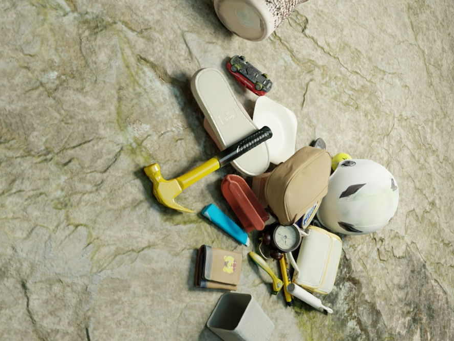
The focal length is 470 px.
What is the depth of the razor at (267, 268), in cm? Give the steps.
Edges: (250, 251), (277, 294)
True size across the view ≈ 12.1 cm
Size in pixels = √((277 − 250)² + (294 − 251)²) = 51 px
Depth = focal length × true size / size in pixels = 470 × 12.1 / 51 = 111.5 cm
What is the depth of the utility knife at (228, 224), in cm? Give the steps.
Edges: (204, 207), (250, 242)
True size across the view ≈ 13.0 cm
Size in pixels = √((250 − 204)² + (242 − 207)²) = 58 px
Depth = focal length × true size / size in pixels = 470 × 13.0 / 58 = 105.3 cm
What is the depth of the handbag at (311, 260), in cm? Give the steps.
Edges: (322, 228), (306, 289)
True size across the view ≈ 16.5 cm
Size in pixels = √((322 − 306)² + (289 − 228)²) = 63 px
Depth = focal length × true size / size in pixels = 470 × 16.5 / 63 = 123.1 cm
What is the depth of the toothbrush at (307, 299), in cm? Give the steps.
Edges: (287, 285), (332, 312)
True size across the view ≈ 13.9 cm
Size in pixels = √((332 − 287)² + (312 − 285)²) = 52 px
Depth = focal length × true size / size in pixels = 470 × 13.9 / 52 = 125.6 cm
